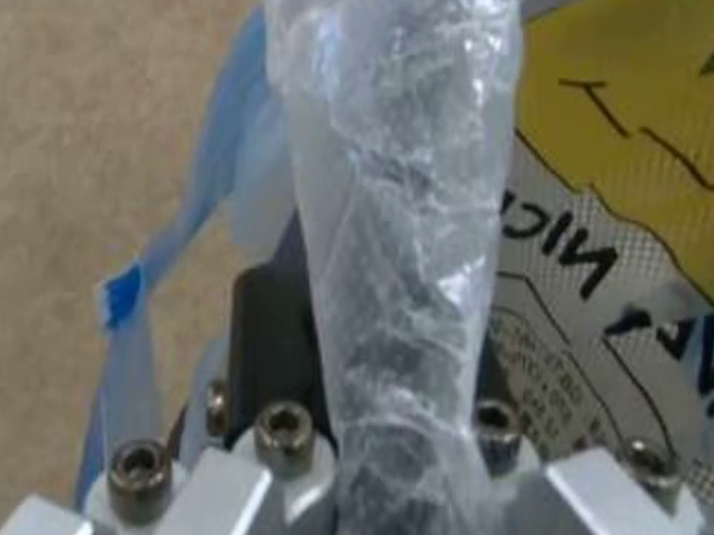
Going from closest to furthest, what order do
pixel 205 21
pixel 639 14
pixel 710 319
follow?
pixel 639 14, pixel 710 319, pixel 205 21

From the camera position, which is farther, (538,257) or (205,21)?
(205,21)

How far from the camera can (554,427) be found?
300 millimetres

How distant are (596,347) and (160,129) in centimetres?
38.5

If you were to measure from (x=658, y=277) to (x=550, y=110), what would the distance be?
2.60 inches

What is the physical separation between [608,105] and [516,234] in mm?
57

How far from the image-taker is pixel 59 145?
524 millimetres

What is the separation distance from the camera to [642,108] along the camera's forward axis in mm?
215

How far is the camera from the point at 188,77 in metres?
0.59

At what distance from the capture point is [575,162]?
9.26 inches

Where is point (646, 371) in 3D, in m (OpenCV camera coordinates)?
(0.102, 0.028, 0.269)

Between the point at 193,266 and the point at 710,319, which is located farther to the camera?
the point at 193,266

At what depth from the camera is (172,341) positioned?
18.84 inches

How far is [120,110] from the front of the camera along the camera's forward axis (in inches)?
21.82

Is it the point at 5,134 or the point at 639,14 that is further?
the point at 5,134

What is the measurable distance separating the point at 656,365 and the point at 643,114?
0.262 feet

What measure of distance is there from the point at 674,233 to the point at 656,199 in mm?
12

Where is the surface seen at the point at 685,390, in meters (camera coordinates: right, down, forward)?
(0.112, 0.032, 0.260)

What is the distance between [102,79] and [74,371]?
0.20 meters

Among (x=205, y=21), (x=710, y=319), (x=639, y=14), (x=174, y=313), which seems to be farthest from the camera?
(x=205, y=21)

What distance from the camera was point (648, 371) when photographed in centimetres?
26.9

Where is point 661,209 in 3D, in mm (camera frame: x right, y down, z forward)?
(96, -14, 239)

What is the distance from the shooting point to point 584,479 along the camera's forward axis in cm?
9.0
